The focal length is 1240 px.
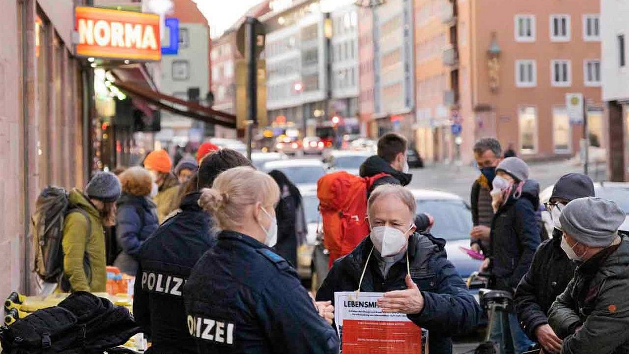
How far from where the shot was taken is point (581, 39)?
79.1 metres

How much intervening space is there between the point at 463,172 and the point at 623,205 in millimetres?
57054

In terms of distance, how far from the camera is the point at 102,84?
26016 mm

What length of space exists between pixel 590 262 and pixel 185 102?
64.6 ft

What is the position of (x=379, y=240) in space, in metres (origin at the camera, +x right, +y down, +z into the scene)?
(0.28, 0.28, 5.44)

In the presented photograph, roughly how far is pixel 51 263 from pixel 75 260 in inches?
7.0

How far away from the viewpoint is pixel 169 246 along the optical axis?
5438mm

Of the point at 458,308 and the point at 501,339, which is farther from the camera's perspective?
the point at 501,339

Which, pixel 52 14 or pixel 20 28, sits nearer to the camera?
pixel 20 28

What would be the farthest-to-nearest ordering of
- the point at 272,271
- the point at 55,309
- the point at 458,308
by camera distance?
the point at 55,309 → the point at 458,308 → the point at 272,271

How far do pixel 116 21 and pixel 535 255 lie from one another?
11.3 meters

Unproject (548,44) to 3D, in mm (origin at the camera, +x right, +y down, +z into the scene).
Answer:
(15008, -8538, 79375)

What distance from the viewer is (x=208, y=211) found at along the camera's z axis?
167 inches

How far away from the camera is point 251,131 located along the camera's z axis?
14.5 m

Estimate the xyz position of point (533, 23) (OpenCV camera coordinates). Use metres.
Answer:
(13.94, -9.72, 78.50)

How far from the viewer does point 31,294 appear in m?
10.3

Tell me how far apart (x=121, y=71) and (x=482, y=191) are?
20.7 metres

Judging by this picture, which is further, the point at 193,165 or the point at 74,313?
the point at 193,165

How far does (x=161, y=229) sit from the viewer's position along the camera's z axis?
5.54 metres

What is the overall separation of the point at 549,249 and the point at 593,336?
4.04 ft

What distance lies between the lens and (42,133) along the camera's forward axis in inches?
526

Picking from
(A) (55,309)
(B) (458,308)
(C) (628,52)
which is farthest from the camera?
(C) (628,52)

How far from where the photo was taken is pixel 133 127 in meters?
40.6
